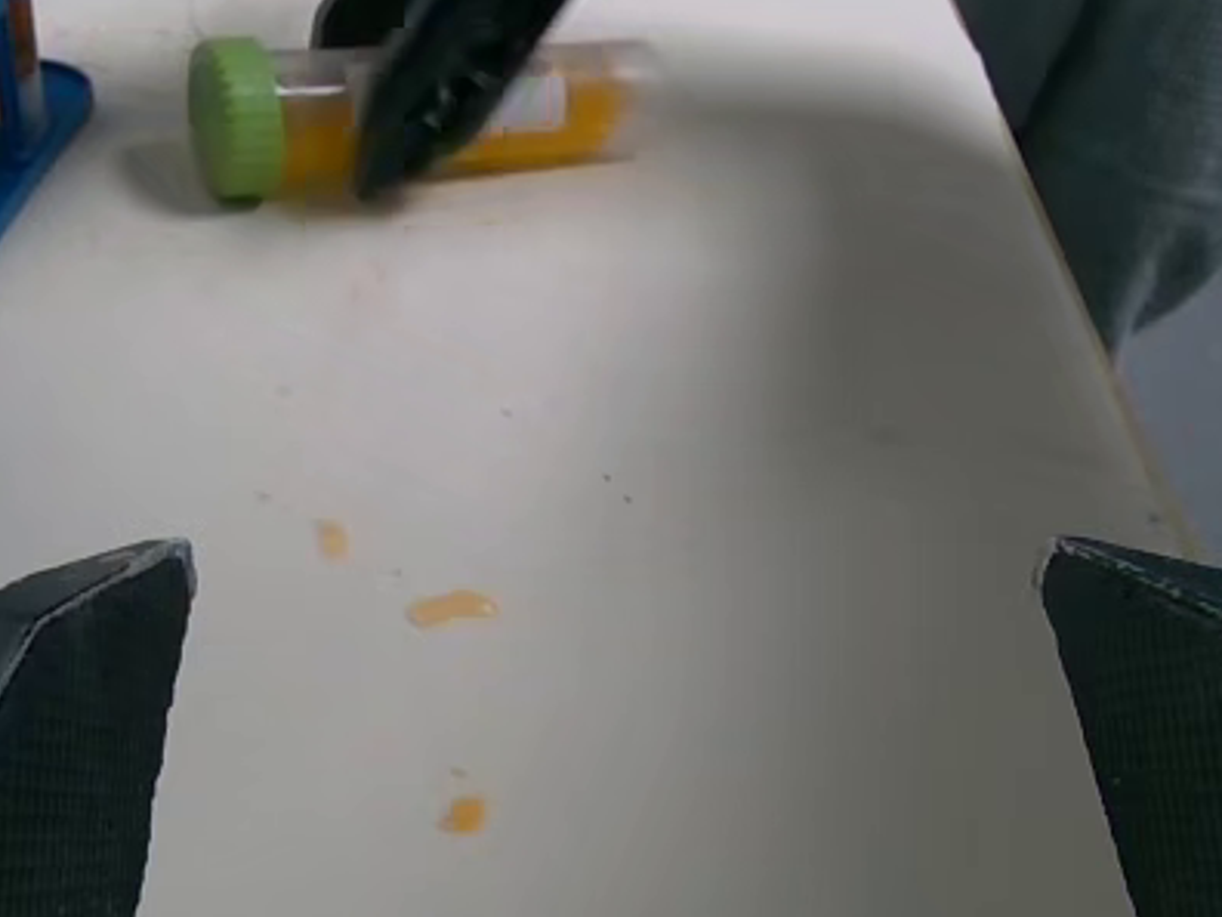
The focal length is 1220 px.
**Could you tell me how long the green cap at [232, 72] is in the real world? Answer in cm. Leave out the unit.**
3.4

